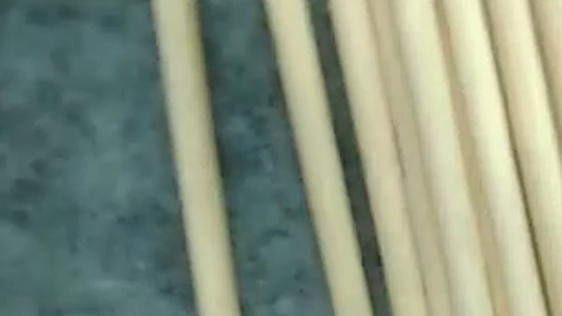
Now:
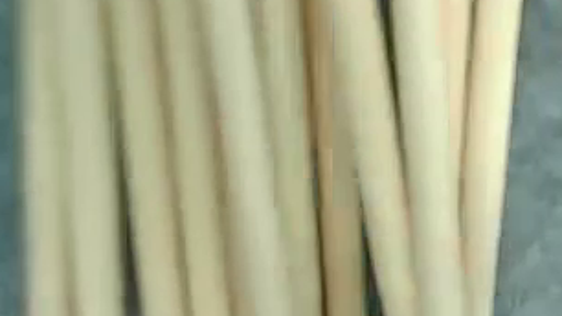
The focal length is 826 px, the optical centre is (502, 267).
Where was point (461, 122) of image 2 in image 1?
out of view
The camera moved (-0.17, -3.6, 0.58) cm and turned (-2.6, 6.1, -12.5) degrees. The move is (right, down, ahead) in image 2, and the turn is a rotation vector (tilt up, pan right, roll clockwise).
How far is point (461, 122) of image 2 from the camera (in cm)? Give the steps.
Same point in image 1: out of view, so can't triangulate
Estimated depth ~ 12.0 cm
